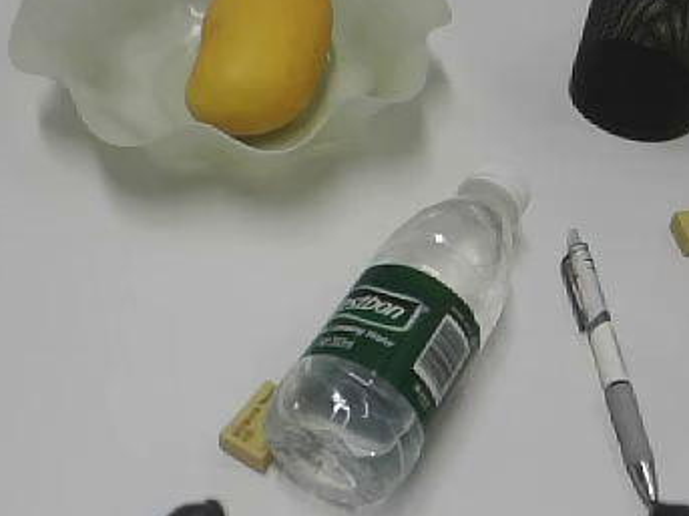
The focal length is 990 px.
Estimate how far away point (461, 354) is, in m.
0.39
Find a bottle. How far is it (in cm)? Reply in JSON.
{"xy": [350, 414], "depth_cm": 35.6}
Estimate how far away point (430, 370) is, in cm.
37.1
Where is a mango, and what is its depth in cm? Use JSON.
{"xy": [270, 23], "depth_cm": 50.0}
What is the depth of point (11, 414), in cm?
39.8
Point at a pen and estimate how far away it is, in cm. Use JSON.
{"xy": [591, 310], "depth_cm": 45.1}
